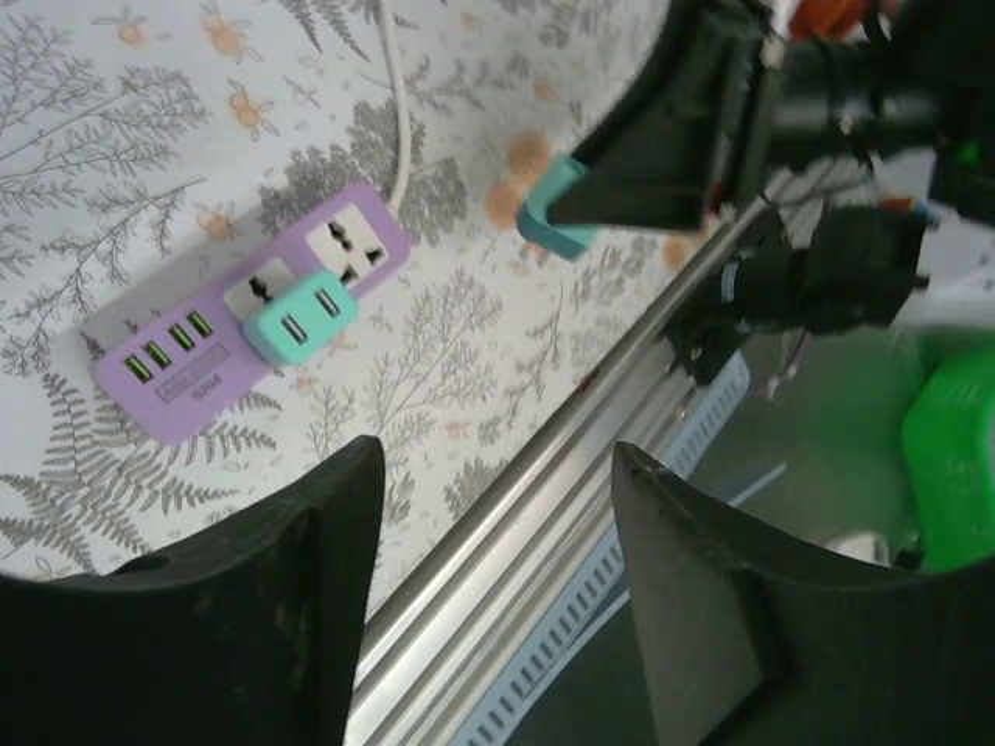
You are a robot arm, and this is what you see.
How far is the teal plug near (x=308, y=314) beyond where the jaws currently end, along the gripper axis?
Options: 18 cm | 34 cm | 63 cm | 10 cm
Answer: 10 cm
Estimate the distance between the fingertips and the socket strip near (x=192, y=364).
Options: 18 cm | 4 cm | 9 cm
Answer: 18 cm
Relative to where the hand is now, is the teal plug near (x=308, y=314) left or right?
Options: right | left
Answer: left
